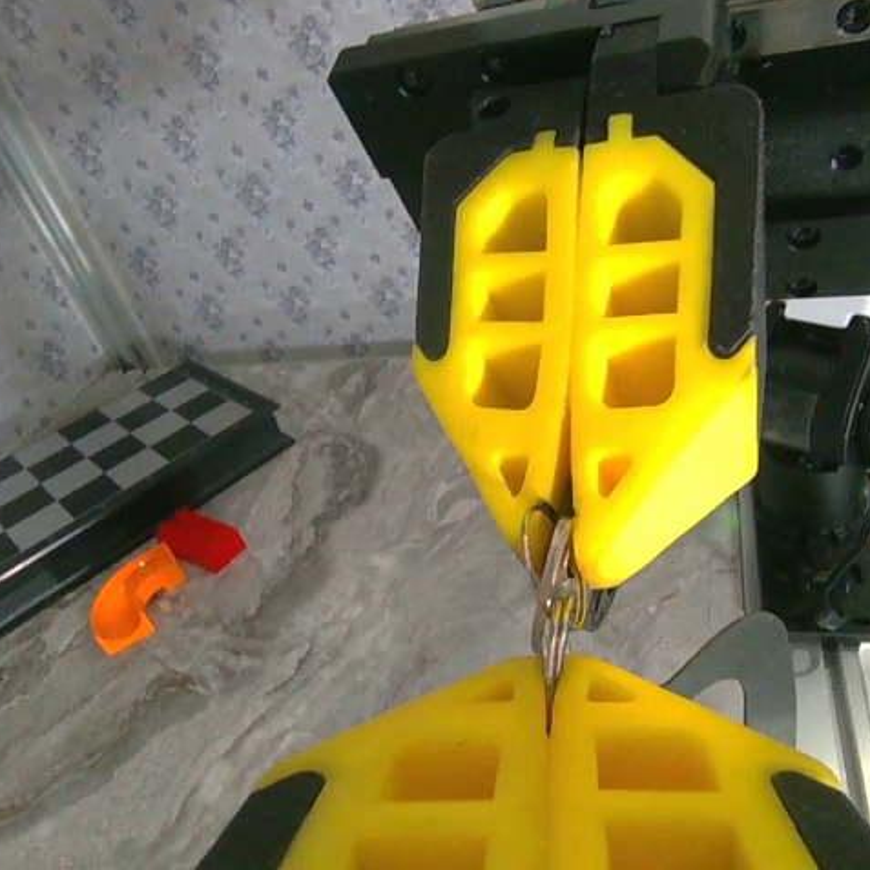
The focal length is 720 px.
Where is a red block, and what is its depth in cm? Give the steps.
Pixel: (207, 542)
Opposite edges: (191, 562), (210, 518)
Apparent size = √((210 - 191)² + (562 - 518)²) = 48 px
Physical size ≈ 3.4 cm
Distance = focal length × physical size / apparent size = 720 × 3.4 / 48 = 51.0 cm
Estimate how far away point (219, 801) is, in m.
0.382
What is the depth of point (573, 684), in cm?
8.1
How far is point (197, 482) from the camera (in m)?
0.590
